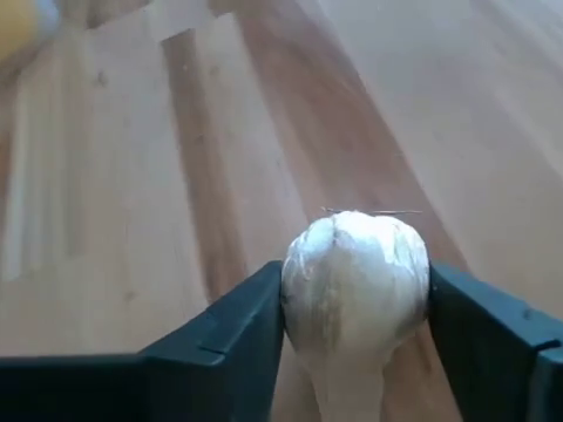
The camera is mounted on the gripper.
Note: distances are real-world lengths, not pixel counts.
How far is pixel (253, 89) located from pixel (351, 81)? Round it. -> ~0.05 metres
Depth order question: does pixel (351, 81) come after the whitish garlic bulb at (353, 287) going away from the camera? -> Yes
Give me the direct distance from pixel (237, 265) to the whitish garlic bulb at (353, 287). Round it. -> ~0.07 metres
need distance pixel (557, 219) to pixel (61, 150)
Round it. -> ~0.22 metres
Measure the straight-line distance from pixel (540, 257) to pixel (225, 271). Round it. -> ~0.11 metres
Find the distance between pixel (253, 89) and the camera. Round it. -> ~0.18 metres
